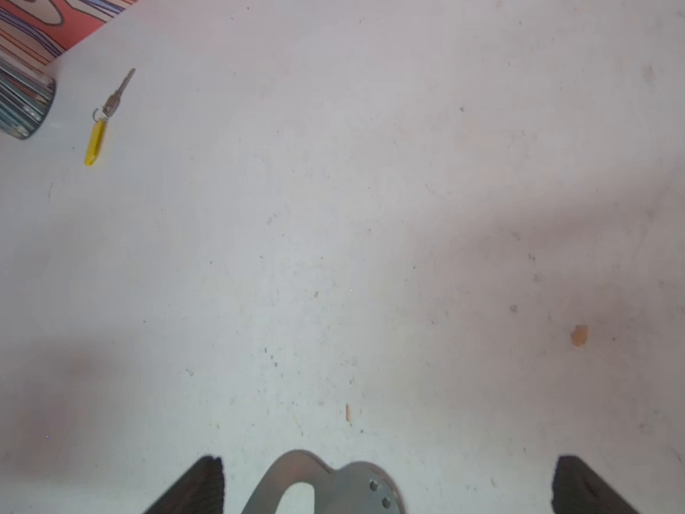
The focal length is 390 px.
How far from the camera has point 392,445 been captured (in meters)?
0.177

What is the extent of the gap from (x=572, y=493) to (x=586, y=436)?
0.070 metres

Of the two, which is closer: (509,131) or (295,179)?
(509,131)

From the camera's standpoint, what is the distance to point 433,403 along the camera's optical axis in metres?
0.172

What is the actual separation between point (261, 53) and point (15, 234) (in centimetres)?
35.8

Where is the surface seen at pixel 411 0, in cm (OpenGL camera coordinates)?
(4.4, 15.2, -24.3)

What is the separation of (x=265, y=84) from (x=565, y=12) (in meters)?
0.205

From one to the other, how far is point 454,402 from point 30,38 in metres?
0.719

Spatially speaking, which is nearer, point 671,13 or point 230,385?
point 671,13

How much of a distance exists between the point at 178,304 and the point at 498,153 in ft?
0.746

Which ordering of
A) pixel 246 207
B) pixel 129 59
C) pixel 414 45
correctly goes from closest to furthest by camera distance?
1. pixel 414 45
2. pixel 246 207
3. pixel 129 59

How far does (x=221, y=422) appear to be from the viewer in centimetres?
23.7

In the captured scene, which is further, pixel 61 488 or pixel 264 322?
pixel 61 488

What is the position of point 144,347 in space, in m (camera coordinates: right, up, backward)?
(-0.137, -0.060, -0.294)

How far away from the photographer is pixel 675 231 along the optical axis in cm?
13.6

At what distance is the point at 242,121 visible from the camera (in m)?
0.305

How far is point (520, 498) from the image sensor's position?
0.144 m

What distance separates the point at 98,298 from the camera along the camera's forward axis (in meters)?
0.344

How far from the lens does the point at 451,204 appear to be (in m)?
0.192

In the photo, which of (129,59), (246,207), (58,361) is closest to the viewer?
(246,207)

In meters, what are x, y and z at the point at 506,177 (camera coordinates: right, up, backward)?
(0.078, 0.035, -0.179)

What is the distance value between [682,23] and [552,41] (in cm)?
5.2

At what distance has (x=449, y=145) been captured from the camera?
0.660 feet
